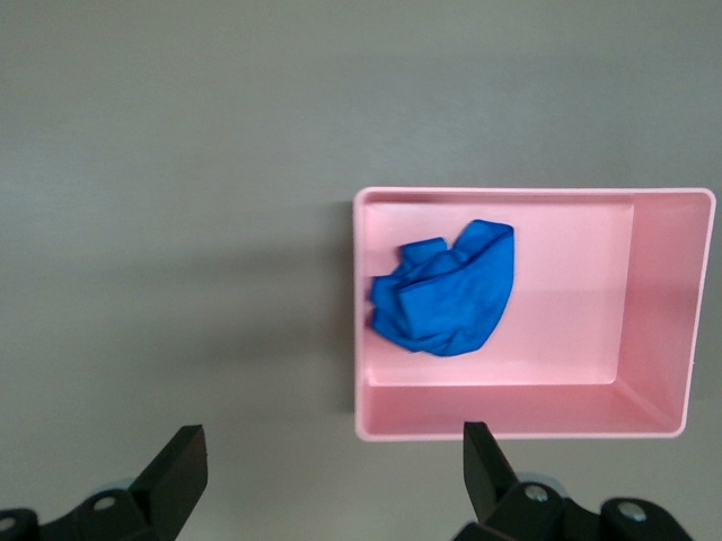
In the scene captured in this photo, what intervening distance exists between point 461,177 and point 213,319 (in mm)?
323

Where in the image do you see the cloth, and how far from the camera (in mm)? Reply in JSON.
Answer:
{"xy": [446, 298], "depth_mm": 460}

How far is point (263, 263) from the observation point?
492mm

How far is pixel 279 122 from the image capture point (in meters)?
0.466

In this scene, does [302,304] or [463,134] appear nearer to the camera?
[463,134]

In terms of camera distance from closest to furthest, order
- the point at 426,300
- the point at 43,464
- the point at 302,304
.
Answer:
1. the point at 426,300
2. the point at 302,304
3. the point at 43,464

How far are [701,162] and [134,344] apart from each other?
0.672m

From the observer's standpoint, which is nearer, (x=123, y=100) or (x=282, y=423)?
(x=123, y=100)

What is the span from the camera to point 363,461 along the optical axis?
538 millimetres

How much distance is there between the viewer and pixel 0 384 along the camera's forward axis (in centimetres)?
51.5

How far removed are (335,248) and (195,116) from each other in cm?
20.5

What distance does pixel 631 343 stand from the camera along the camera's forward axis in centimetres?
49.4

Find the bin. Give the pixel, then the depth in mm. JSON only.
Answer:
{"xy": [519, 426], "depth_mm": 442}

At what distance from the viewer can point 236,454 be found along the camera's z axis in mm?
535

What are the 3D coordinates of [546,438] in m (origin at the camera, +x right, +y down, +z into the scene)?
(0.226, 0.206, 0.535)

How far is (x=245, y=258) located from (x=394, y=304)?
0.573 feet

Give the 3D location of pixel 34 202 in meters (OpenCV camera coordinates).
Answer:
(-0.364, -0.078, 0.478)

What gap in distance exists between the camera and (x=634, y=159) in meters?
0.474

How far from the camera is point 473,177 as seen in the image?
0.478 m
